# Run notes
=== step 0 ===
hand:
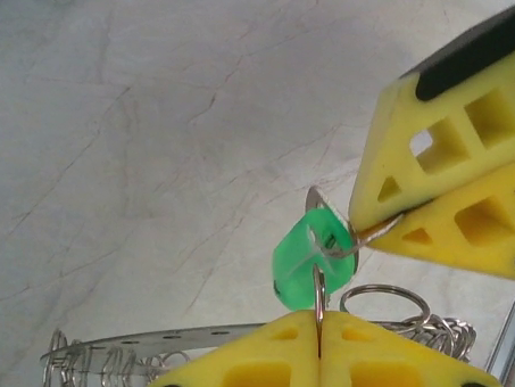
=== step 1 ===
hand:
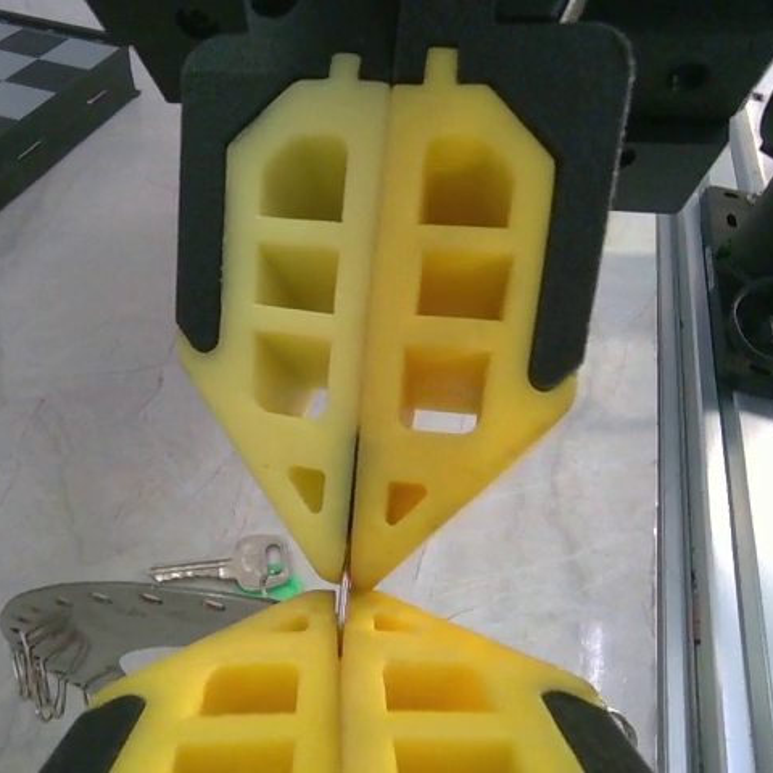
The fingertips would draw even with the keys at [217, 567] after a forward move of 12.3 cm.
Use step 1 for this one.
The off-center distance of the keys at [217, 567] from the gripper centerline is 4.6 cm left.
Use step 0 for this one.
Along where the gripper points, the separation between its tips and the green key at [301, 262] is 2.2 cm.
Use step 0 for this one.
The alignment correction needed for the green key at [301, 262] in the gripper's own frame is 0.4 cm left and 0.2 cm up.
